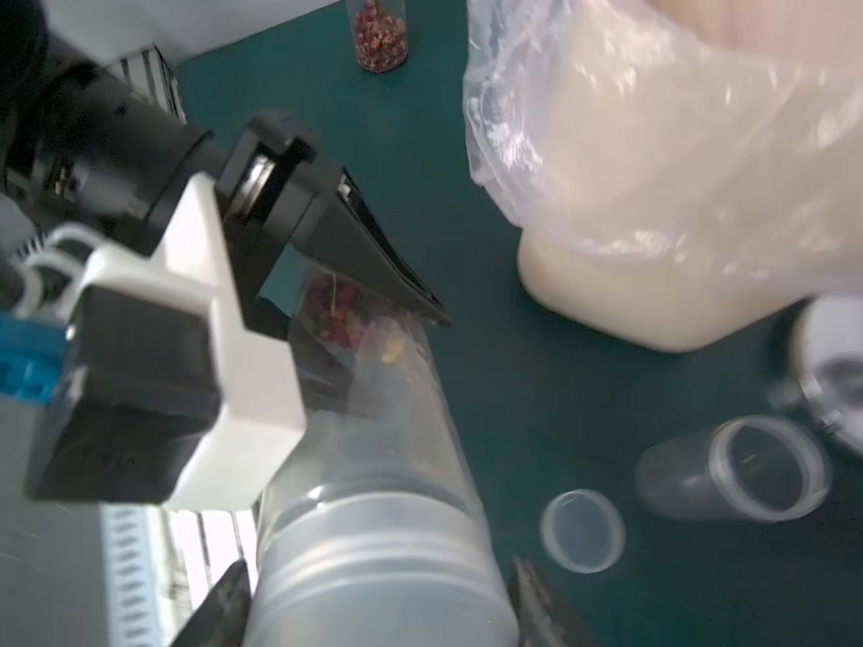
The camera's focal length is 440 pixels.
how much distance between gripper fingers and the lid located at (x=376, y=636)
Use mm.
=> 12 mm
